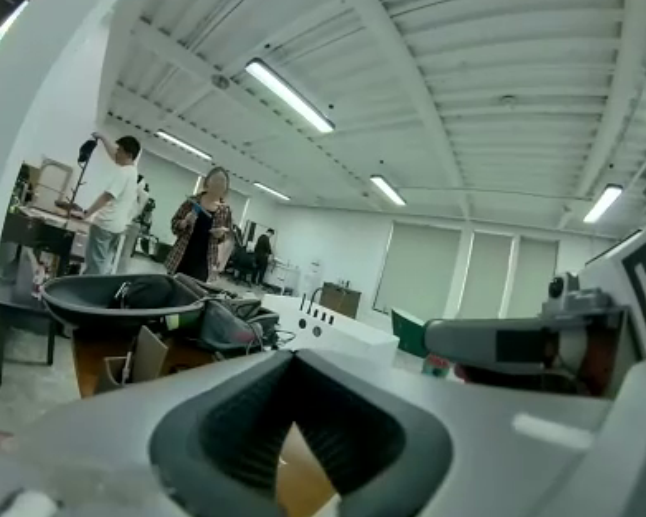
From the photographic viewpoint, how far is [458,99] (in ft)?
6.43

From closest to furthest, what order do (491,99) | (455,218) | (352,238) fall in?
(491,99)
(455,218)
(352,238)

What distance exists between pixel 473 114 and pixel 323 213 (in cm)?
396.8

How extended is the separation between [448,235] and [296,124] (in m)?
3.53

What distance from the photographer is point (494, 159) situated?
2.72 m

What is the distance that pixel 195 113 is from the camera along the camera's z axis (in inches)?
124.87

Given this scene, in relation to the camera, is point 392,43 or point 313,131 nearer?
point 392,43

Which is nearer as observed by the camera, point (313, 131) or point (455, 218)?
point (313, 131)

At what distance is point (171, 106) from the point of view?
3075 mm

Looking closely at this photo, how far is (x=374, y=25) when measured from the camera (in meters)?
1.22

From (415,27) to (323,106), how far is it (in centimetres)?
141.4

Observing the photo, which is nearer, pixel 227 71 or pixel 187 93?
pixel 227 71

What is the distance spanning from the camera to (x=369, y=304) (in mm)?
5144

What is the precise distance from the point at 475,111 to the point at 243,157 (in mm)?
3950

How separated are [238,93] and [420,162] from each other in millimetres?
2570

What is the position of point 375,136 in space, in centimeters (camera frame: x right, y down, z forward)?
(70.7, -152.6, 294.6)

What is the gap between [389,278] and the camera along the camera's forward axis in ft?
16.95

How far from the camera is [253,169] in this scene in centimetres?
460.1

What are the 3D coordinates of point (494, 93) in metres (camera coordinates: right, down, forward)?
(1.556, -1.359, 1.725)

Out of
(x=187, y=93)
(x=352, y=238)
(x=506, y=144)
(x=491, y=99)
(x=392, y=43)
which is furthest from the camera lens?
(x=352, y=238)

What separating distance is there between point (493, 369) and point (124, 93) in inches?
190.63

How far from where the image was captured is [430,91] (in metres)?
1.96

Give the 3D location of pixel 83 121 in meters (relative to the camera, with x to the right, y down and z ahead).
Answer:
(-4.633, -2.583, 3.081)
